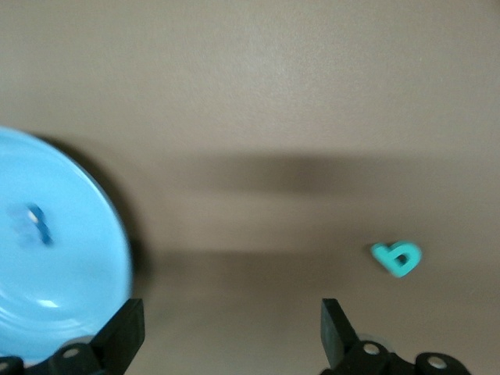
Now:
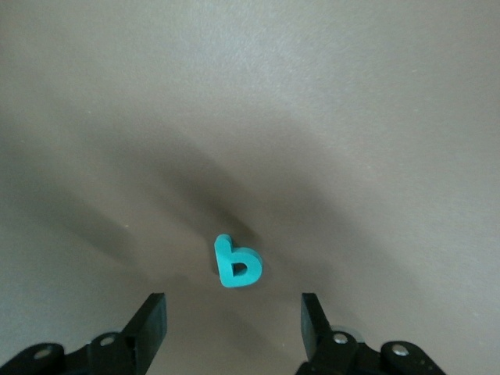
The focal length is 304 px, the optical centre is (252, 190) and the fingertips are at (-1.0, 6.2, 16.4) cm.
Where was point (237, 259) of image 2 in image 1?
[396, 254]
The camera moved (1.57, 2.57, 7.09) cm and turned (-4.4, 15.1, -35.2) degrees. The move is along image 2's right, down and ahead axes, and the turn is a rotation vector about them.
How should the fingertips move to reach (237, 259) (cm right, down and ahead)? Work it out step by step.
In image 1: (396, 254)
Lens distortion: small
Without the rotation = (396, 254) rotated by (4.4, -15.1, 35.2) degrees = (260, 270)
Shift in x = 260 − 237 = 23 px
Pixels from centre = 260 − 252 = 8 px
Depth = (focal length × move right − pixels from centre × move ahead) ÷ shift = (304 × 1.57 − 8 × 7.09) ÷ 23 = (477.28 − 56.72) ÷ 23 = 420.56 ÷ 23 = 18.3 cm
Right of the camera = (x − centre x) × depth ÷ focal length = (237 − 252) × 18.3 ÷ 304 = -0.9 cm
Down from the camera = (y − centre y) × depth ÷ focal length = (259 − 190) × 18.3 ÷ 304 = 4.2 cm
Offset = (right, down, depth) − fingertips = (-0.9, 4.2, 18.3) − (-1.0, 6.2, 16.4) = (0.1, -2.0, 1.9) cm
Between the fingers? no
